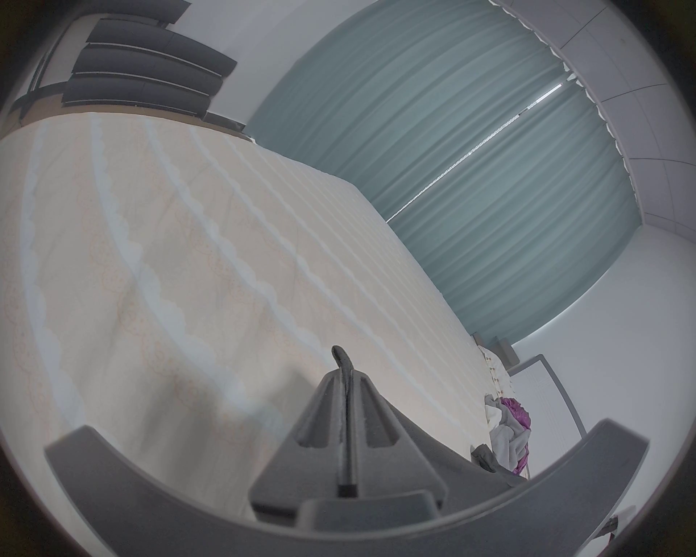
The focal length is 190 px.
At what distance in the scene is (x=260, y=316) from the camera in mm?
142

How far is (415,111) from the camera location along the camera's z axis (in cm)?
101.0

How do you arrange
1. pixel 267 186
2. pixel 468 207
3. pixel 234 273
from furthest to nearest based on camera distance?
pixel 468 207 → pixel 267 186 → pixel 234 273

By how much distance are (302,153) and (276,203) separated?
55.74 inches

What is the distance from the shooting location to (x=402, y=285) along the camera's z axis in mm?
516

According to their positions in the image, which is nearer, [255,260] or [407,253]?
[255,260]

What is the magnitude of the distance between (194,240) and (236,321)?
8.0 centimetres

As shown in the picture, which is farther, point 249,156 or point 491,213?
point 491,213

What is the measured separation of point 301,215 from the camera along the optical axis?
1.002 ft

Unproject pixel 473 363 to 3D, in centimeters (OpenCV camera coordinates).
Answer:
(58.0, 38.9, 72.3)

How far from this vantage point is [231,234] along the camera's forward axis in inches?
6.52

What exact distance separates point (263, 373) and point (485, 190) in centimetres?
157.6

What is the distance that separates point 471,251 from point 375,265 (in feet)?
3.973

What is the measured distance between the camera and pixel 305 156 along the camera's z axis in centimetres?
133.1

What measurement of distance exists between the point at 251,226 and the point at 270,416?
7.37 inches

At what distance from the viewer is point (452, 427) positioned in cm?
25.8

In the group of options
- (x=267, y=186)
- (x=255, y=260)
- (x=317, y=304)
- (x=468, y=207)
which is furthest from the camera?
(x=468, y=207)

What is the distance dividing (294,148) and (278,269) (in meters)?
1.603

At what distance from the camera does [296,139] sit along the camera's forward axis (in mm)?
1299

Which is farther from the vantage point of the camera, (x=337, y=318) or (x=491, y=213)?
(x=491, y=213)

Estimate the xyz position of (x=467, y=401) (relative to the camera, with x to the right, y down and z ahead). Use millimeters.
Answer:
(311, 320, 385)

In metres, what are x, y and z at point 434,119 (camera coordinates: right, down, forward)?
(0.608, -1.119, 0.996)

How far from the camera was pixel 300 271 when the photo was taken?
0.716ft
